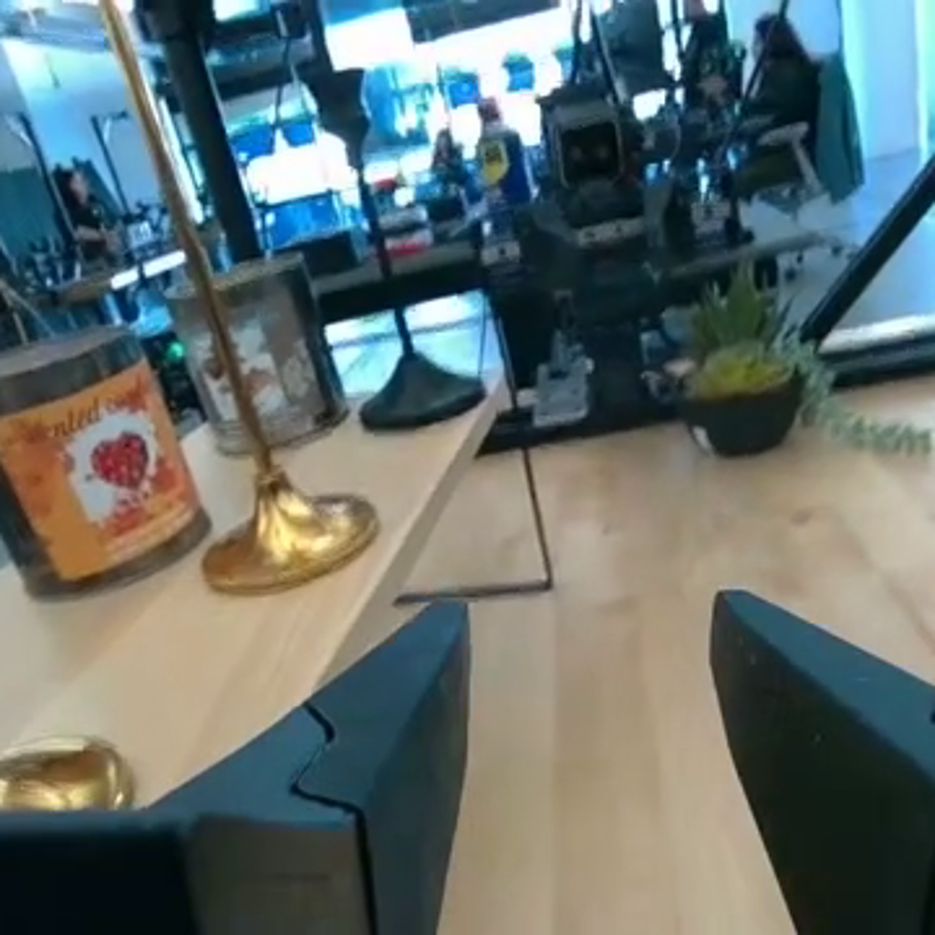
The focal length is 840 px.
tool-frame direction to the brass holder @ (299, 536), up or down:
down
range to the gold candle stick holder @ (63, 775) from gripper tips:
161 millimeters
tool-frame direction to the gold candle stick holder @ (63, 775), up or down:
down
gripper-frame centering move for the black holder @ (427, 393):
left: 52 millimeters / down: 53 millimeters
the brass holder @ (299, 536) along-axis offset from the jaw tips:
177 millimeters
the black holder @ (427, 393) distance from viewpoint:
436 millimeters
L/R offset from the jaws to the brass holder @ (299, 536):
left: 84 millimeters
